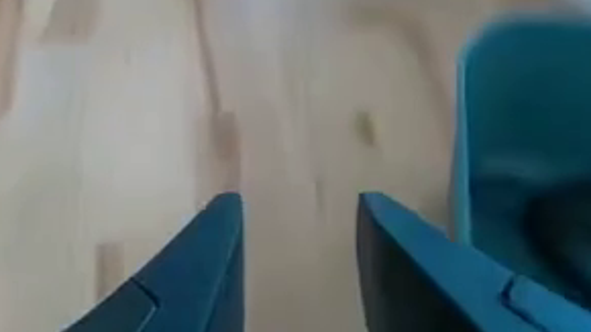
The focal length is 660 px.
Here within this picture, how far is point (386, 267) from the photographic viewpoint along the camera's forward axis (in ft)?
0.324

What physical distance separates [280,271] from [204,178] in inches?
2.27

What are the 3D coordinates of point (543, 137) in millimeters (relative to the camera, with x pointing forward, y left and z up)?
(294, -107, 13)

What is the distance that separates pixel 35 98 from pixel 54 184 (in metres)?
0.055

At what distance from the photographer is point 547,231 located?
287 millimetres

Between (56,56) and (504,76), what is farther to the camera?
(56,56)

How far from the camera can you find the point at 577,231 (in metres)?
0.286

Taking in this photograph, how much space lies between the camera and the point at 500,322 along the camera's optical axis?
69 millimetres

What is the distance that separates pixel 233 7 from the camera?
369 millimetres

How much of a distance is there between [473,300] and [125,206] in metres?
0.239

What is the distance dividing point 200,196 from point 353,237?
0.230 ft

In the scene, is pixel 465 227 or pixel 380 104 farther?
pixel 380 104

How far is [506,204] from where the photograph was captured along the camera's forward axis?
29.3cm

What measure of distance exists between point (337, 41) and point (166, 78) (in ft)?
0.307

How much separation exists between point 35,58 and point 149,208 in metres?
0.118

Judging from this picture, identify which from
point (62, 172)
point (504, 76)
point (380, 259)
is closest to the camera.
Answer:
point (380, 259)

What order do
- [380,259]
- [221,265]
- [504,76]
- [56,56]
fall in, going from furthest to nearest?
1. [56,56]
2. [504,76]
3. [380,259]
4. [221,265]

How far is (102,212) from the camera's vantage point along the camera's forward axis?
0.292 meters

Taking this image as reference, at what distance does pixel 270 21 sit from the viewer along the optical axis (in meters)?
0.363

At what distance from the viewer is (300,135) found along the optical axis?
1.045 feet

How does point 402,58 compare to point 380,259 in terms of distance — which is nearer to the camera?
point 380,259

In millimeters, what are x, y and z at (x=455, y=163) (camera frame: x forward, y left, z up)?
(223, -52, 1)

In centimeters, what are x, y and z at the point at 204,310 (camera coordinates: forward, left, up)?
(6.9, 0.9, -1.5)
